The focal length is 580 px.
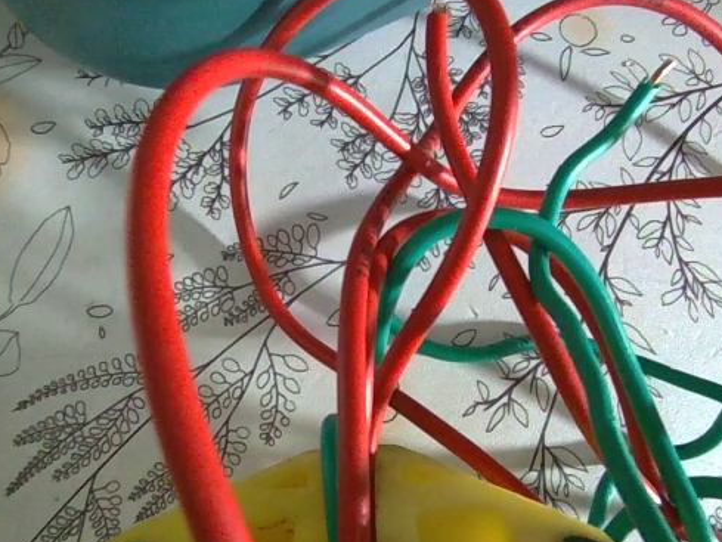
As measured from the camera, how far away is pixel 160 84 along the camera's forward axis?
0.352 feet

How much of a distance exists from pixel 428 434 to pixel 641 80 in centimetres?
9.3

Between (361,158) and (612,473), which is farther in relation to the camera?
(361,158)

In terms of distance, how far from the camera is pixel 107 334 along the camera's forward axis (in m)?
0.103

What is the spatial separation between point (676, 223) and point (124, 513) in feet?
0.394

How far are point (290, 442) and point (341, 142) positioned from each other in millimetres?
60

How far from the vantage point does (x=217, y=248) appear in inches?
4.30

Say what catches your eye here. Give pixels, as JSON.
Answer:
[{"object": "red cable", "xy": [164, 356]}, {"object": "red wire", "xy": [167, 282]}]

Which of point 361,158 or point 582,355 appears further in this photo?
point 361,158

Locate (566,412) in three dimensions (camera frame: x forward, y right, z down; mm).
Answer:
(108, 38, 26)

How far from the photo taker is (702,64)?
133mm

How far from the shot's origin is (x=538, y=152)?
0.122m

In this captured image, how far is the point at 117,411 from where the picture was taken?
0.099 m

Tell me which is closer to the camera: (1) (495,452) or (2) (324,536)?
(2) (324,536)

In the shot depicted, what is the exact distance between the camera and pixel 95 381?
100 millimetres

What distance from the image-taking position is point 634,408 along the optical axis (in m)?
0.085

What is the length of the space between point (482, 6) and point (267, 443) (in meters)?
0.077

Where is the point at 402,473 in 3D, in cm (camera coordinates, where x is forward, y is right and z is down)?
(8.0, 0.6, 2.8)
